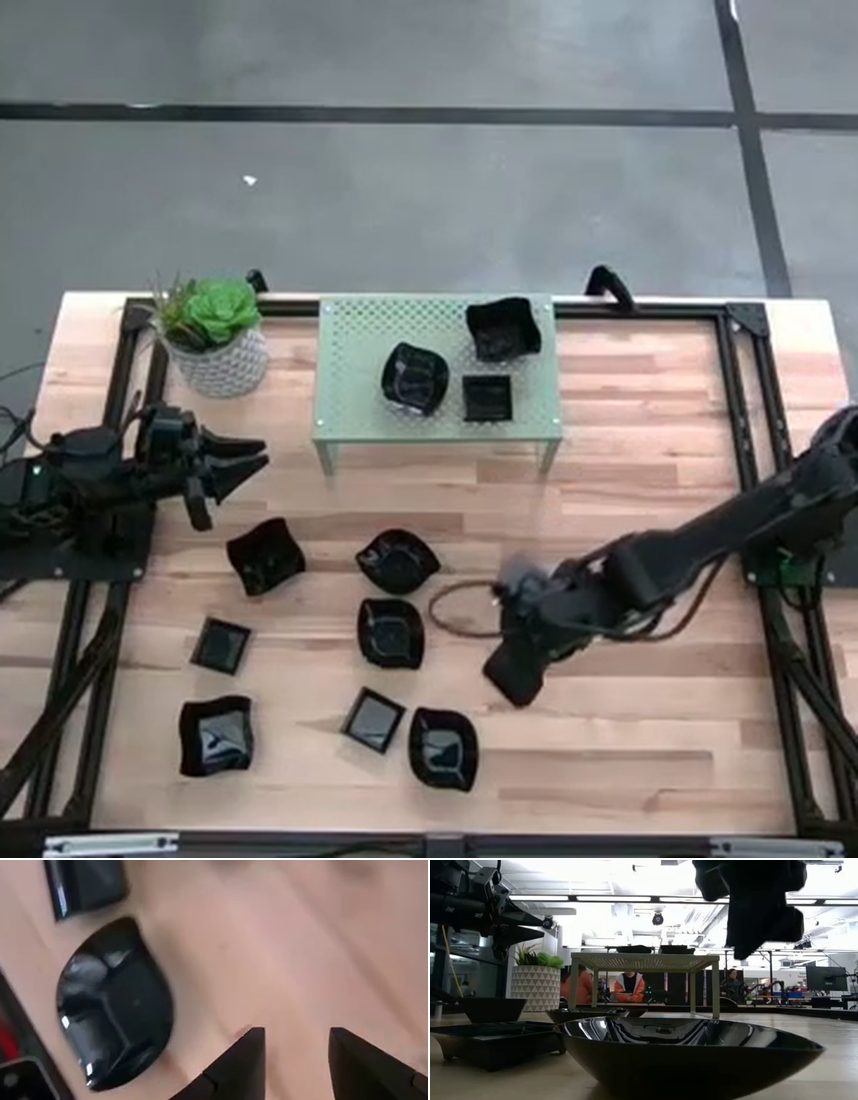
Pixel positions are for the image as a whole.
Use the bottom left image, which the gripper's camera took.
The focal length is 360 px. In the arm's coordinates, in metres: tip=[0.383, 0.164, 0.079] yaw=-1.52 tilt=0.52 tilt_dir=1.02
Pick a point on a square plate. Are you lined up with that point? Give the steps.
Square plate: at (83, 871)
Spot straight below the gripper: (353, 1005)
Gap right in the picture ~ -0.173 m
Gap up in the picture ~ 0.081 m
Picture right, in the arm's axes = (cos(yaw), sin(yaw)) = (cos(-1.52), sin(-1.52)) = (0.051, -0.999)
Picture up, in the arm's axes = (-sin(yaw), cos(yaw)) = (0.999, 0.051)
Move = gap right * picture right + gap up * picture up = -0.173 * (0.051, -0.999) + 0.081 * (0.999, 0.051) = (0.072, 0.177) m
Goal = tip + move = (0.383, 0.164) + (0.072, 0.177) = (0.455, 0.341) m
Distance to move = sqrt(0.072**2 + 0.177**2) = 0.191 m
Lined up (within 0.02 m)? 0.191 >= 0.02, so no
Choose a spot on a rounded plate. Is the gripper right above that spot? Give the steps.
Rounded plate: at (116, 1019)
Spot straight below the gripper: (353, 1005)
Gap right in the picture ~ -0.130 m
Gap up in the picture ~ -0.011 m
Picture right, in the arm's axes = (cos(yaw), sin(yaw)) = (cos(-1.52), sin(-1.52)) = (0.051, -0.999)
Picture up, in the arm's axes = (-sin(yaw), cos(yaw)) = (0.999, 0.051)
Move = gap right * picture right + gap up * picture up = -0.130 * (0.051, -0.999) + (-0.011) * (0.999, 0.051) = (-0.018, 0.129) m
Goal = tip + move = (0.383, 0.164) + (-0.018, 0.129) = (0.365, 0.293) m
Distance to move = sqrt((-0.018)**2 + 0.129**2) = 0.130 m
Lined up (within 0.02 m)? 0.130 >= 0.02, so no
